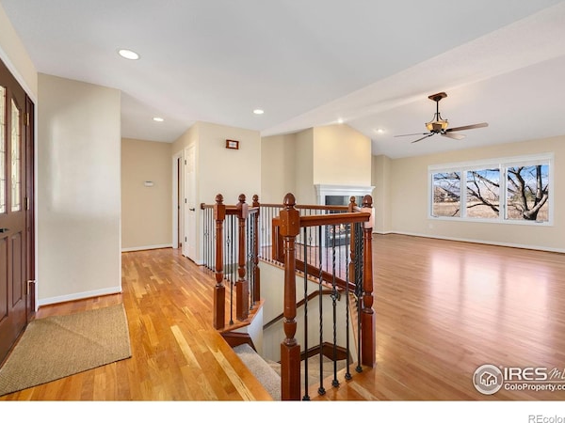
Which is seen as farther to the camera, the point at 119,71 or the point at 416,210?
the point at 416,210

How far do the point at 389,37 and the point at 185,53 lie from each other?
5.73ft

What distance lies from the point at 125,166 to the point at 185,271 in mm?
2809

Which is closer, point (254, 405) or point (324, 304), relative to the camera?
point (254, 405)

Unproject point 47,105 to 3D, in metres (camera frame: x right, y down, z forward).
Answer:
(-2.41, -1.09, 2.78)

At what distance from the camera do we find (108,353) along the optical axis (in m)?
1.92

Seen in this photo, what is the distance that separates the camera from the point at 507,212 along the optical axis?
6.29m

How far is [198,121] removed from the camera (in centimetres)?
434

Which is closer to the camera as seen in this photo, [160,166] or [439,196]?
[160,166]

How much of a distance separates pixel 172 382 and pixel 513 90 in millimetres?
6129

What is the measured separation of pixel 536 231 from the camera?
5789mm

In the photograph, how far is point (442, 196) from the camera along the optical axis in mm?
7540

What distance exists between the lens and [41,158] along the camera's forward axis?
275cm

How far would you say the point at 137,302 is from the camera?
2.87 metres

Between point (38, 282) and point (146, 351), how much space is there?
5.65 feet

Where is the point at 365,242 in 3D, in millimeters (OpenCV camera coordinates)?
(583, 213, 1847)

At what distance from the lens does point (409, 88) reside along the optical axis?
3563mm

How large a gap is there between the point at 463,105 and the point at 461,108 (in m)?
0.11

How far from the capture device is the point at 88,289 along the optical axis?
3.02m

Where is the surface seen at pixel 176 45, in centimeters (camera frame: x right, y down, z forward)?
(-90, -141, 228)

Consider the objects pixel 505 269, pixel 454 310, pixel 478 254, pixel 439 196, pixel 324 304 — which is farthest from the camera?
pixel 439 196

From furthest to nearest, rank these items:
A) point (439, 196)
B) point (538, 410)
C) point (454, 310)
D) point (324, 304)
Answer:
1. point (439, 196)
2. point (324, 304)
3. point (454, 310)
4. point (538, 410)

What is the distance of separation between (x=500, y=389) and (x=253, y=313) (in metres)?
1.92
